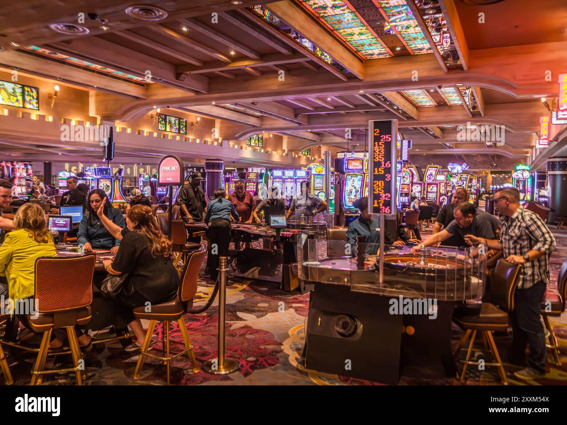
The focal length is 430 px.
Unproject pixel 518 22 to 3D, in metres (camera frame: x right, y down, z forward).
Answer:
(3.30, -2.66, 6.01)

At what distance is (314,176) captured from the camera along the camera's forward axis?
43.5 ft

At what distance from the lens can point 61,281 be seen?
2947mm

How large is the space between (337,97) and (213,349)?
8.19 metres

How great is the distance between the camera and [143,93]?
982cm

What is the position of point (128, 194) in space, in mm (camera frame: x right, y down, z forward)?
(-6916, -784, 19084)

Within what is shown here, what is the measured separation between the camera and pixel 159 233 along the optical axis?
3.47 m

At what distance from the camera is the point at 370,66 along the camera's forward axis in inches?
310

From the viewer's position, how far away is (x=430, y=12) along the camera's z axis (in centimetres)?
501

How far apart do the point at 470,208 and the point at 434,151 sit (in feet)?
60.9

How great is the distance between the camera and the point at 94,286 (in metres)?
3.73

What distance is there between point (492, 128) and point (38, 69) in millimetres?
14197

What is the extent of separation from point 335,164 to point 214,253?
5853 millimetres

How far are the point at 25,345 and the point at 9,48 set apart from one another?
160 inches

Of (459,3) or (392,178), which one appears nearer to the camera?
(392,178)

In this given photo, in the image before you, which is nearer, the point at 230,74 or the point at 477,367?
the point at 477,367

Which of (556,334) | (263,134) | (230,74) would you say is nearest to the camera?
(556,334)

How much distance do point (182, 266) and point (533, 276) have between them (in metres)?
5.45

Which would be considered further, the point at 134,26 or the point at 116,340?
the point at 134,26

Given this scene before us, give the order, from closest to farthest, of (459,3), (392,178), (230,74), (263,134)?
(392,178) → (459,3) → (230,74) → (263,134)

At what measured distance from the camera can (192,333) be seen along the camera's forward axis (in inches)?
168

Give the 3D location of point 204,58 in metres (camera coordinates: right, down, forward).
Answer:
(-1.43, -2.79, 7.74)

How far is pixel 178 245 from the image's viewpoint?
22.2 feet
